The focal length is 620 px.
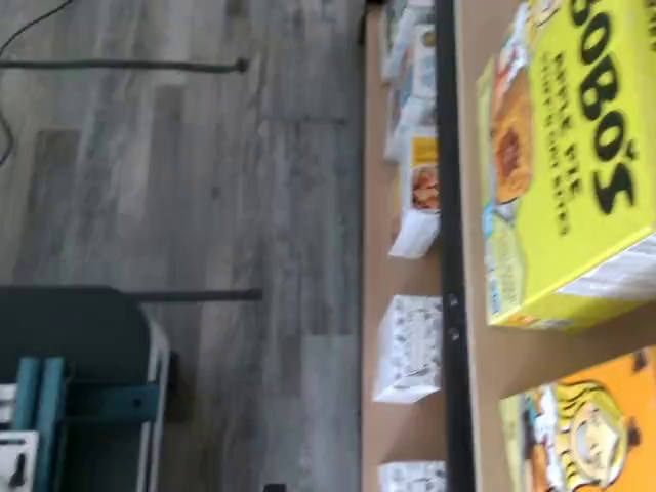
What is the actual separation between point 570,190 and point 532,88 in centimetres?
6.4

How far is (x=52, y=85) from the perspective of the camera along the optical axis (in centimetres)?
121.4

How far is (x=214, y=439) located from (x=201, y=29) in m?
0.808

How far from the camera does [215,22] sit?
1.274 meters

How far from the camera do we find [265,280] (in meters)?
1.085

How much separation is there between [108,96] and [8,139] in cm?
19.9

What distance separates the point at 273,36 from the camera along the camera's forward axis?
126.4cm

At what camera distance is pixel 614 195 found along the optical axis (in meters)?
0.215

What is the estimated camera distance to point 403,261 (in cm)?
102.6

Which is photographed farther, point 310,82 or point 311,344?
point 310,82

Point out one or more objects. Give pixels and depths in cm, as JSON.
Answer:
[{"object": "shelf board", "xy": [555, 359], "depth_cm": 33.0}, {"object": "orange box", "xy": [584, 441], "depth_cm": 22.1}]

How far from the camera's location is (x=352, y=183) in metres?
1.154

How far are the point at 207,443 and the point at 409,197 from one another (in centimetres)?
50.6

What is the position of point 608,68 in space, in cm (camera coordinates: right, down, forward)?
(9.7, -6.7, 22.2)

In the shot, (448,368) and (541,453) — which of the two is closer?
(541,453)

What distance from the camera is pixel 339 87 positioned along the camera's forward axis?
1.225 meters

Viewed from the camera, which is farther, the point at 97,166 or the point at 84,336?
the point at 97,166

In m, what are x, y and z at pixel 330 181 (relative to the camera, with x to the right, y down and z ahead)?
(-0.012, -0.141, 1.154)
